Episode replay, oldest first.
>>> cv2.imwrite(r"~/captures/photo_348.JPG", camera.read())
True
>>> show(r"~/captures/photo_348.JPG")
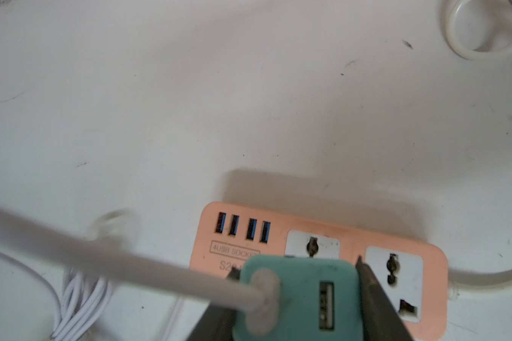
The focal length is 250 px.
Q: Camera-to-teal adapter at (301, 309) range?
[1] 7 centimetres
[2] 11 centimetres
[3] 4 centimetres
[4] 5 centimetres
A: 1
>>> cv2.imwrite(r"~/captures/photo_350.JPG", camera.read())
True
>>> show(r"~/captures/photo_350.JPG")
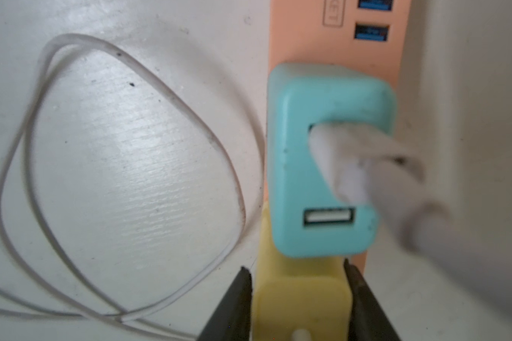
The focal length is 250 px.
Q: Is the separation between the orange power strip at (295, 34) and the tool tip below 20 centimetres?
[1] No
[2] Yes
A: 2
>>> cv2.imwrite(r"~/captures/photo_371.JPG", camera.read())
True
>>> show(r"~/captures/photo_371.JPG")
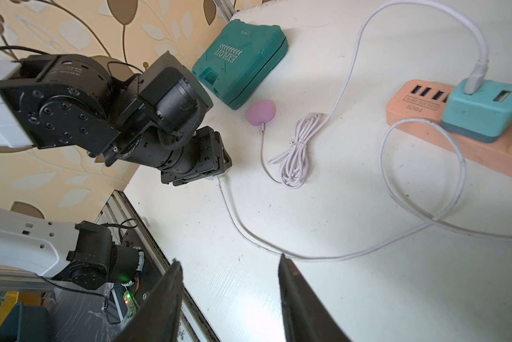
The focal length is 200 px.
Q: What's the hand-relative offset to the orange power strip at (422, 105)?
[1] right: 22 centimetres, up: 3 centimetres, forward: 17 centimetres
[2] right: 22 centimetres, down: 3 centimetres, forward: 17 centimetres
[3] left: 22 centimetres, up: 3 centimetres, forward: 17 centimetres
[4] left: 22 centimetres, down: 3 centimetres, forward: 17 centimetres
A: 1
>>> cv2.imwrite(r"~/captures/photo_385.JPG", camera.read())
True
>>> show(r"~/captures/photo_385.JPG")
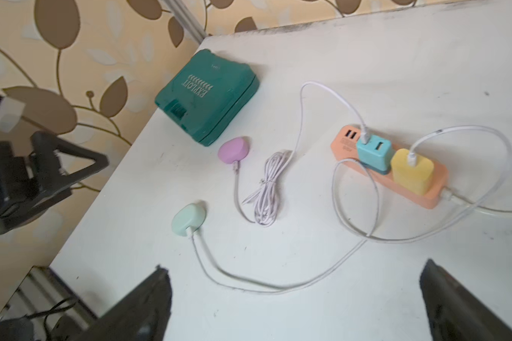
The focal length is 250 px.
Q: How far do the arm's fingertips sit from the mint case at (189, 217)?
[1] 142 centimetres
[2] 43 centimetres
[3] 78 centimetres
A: 2
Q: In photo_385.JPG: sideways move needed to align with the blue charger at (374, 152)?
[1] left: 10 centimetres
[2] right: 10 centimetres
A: 2
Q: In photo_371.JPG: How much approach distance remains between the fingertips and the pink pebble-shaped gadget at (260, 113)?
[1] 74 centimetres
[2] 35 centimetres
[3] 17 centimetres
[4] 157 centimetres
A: 2
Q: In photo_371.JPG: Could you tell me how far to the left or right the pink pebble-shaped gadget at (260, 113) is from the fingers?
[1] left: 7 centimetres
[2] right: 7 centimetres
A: 2
